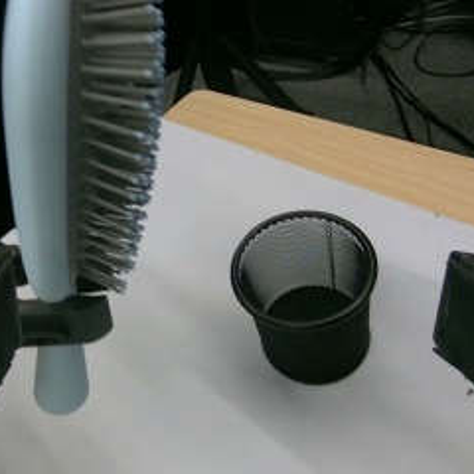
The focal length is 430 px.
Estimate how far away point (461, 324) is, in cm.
8.1
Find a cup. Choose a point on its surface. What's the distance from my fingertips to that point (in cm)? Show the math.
Where the fingertips would meet: at (220, 261), depth ≈ 11.2 cm
Cup: at (305, 255), depth ≈ 32.8 cm
Forward = object depth − fingertip depth = 32.8 − 11.2 = 21.6 cm
Right of the fingertips ≈ 8.2 cm
Down from the fingertips ≈ 0.8 cm
Straight-line distance = √(forward² + right² + down²) = √(21.6² + 8.2² + 0.8²) = 23.1 cm
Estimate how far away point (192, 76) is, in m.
1.518
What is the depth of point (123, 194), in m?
0.134
